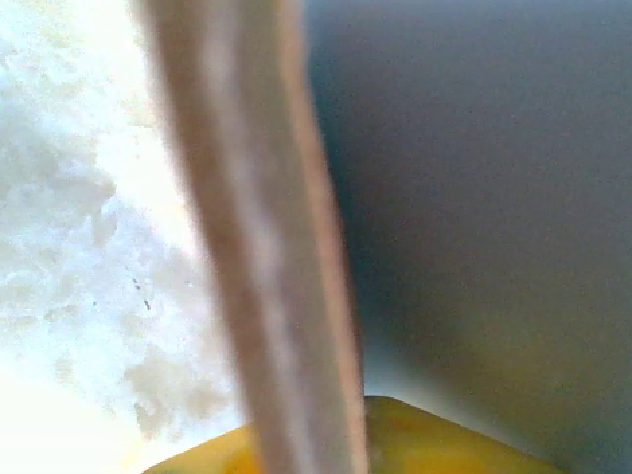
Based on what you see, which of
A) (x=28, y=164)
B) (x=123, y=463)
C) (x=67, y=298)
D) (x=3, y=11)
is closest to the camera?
(x=123, y=463)

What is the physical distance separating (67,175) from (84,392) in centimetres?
13.0

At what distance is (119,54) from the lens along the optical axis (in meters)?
0.41

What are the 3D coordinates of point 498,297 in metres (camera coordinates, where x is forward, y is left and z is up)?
(0.076, -0.027, -0.009)

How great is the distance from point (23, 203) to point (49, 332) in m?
0.07

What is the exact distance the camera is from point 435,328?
8.7 centimetres

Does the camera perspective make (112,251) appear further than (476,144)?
Yes

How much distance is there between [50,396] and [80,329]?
3.8cm

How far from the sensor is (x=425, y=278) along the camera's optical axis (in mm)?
83

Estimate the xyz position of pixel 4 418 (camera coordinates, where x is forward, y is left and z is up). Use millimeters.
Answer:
(232, 132, -77)

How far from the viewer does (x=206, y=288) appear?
363 mm

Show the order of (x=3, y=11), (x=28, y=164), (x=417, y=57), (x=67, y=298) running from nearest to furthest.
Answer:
(x=417, y=57) < (x=67, y=298) < (x=28, y=164) < (x=3, y=11)

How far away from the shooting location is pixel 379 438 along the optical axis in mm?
74

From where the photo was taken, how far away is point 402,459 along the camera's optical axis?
0.230ft

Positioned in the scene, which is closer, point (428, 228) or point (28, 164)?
point (428, 228)

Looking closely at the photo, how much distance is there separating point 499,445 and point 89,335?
0.26 metres

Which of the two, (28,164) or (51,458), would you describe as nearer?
(51,458)

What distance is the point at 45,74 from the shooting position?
1.133 feet

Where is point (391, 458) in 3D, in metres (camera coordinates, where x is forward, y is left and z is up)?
(0.069, -0.010, -0.029)

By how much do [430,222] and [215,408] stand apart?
27.6 centimetres

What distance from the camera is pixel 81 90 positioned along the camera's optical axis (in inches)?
14.34

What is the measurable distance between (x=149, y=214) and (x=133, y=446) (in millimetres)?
150

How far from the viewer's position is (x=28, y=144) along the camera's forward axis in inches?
12.20
